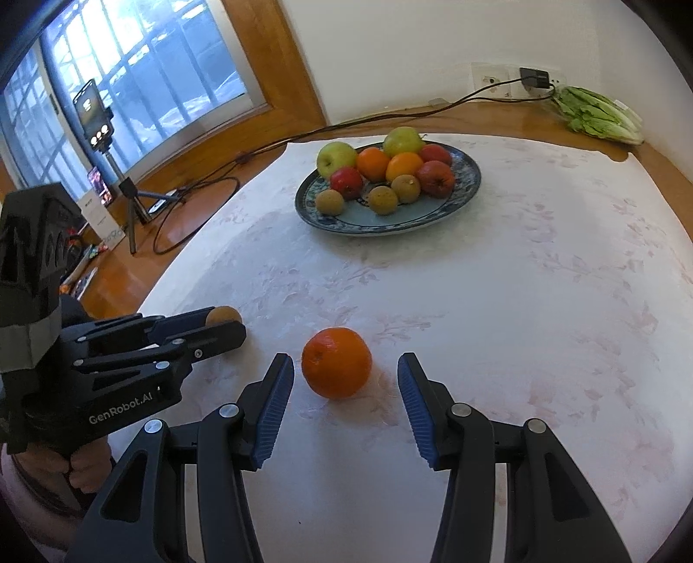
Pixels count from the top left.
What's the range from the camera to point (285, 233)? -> 9.6 inches
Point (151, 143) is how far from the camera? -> 25.3 inches
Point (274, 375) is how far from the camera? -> 3.9 inches
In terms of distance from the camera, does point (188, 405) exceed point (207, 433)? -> Yes
